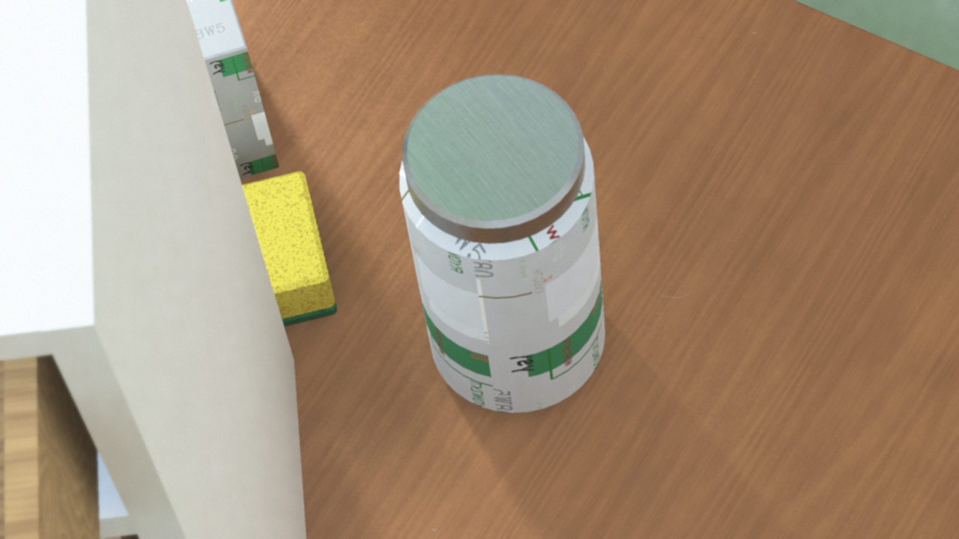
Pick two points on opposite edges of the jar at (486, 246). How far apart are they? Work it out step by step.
Actual span ≈ 7.1 cm
Opposite edges: (414, 261), (597, 225)
Apparent span = √((597 − 414)² + (261 − 225)²) = 187 px
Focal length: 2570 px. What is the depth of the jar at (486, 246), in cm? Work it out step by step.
Distance = focal length × actual span / apparent span = 2570 × 7.1 / 187 = 97.6 cm
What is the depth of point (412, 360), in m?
1.07
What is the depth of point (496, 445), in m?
1.05
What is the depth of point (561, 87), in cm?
113.0
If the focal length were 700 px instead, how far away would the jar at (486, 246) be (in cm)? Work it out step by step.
Distance = focal length × actual span / apparent span = 700 × 7.1 / 187 = 26.6 cm
